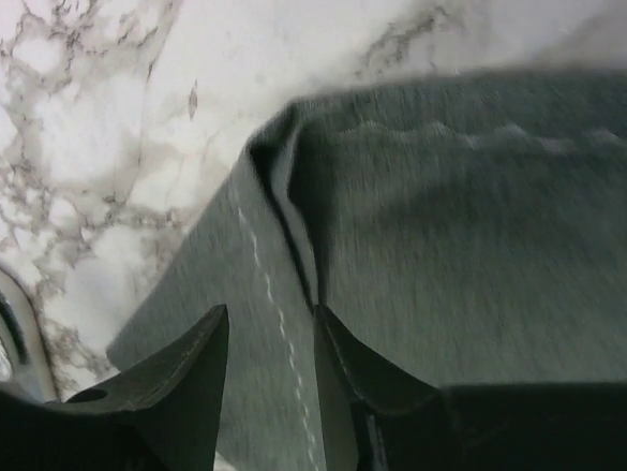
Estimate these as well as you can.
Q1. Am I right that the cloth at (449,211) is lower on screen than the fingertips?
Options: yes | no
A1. no

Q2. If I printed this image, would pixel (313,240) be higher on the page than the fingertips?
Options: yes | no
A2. yes

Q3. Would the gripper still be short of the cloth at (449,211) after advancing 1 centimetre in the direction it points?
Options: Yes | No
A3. Yes

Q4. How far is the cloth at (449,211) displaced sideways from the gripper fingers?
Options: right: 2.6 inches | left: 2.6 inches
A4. right: 2.6 inches

